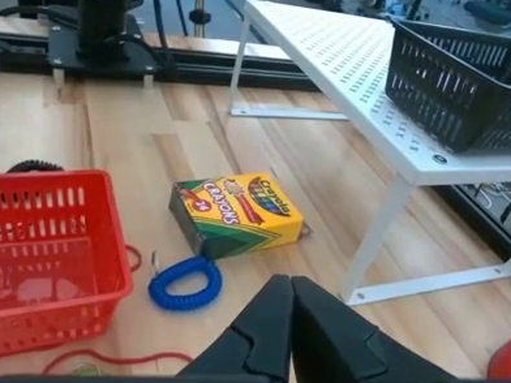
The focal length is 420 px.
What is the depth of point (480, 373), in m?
0.32
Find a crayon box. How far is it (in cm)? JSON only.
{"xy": [237, 212], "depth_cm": 35.6}
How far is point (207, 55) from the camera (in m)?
0.62
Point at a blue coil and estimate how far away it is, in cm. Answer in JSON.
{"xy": [184, 282], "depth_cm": 32.1}
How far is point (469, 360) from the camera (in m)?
0.33
